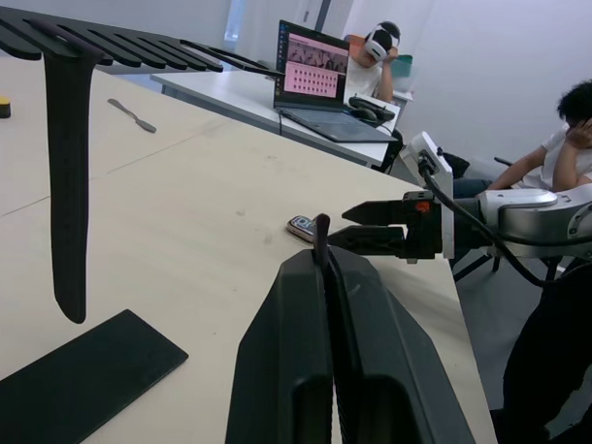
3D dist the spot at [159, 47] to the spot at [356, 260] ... 10.0 centimetres
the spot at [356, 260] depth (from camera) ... 8.5 centimetres
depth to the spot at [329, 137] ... 92.5 centimetres
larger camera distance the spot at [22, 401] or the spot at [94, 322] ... the spot at [94, 322]
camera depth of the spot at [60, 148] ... 11.7 centimetres
